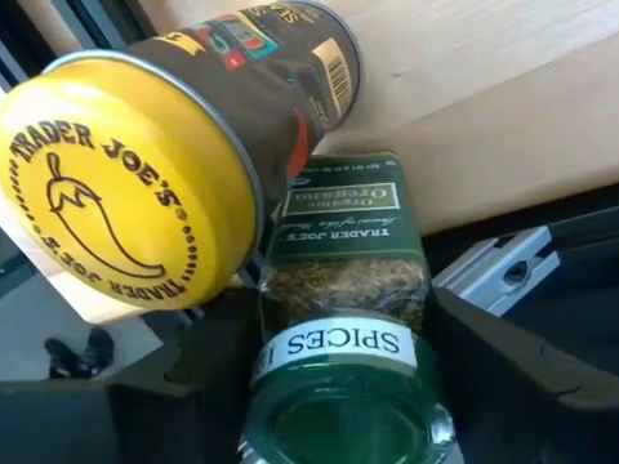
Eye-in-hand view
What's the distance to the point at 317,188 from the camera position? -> Around 0.135 m.
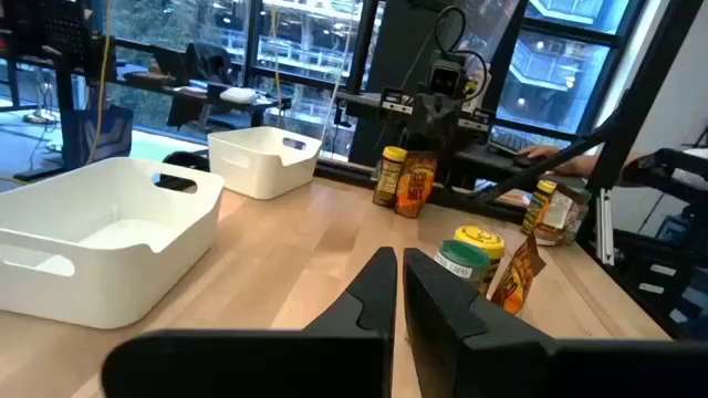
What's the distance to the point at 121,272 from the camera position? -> Around 0.265 m.
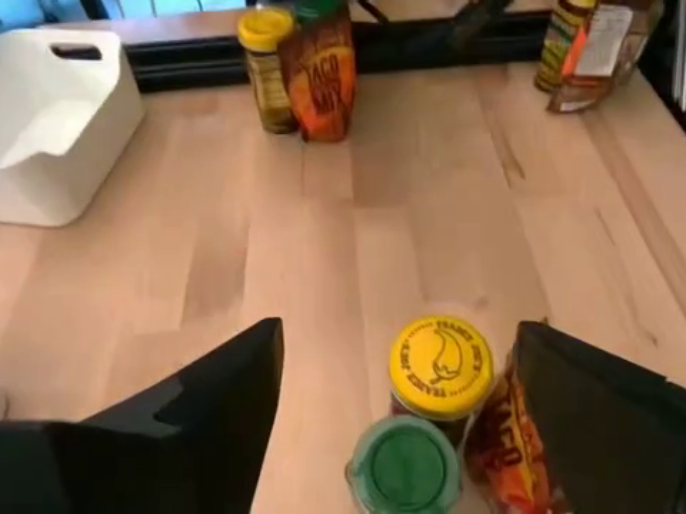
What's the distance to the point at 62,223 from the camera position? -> Around 0.412 m.
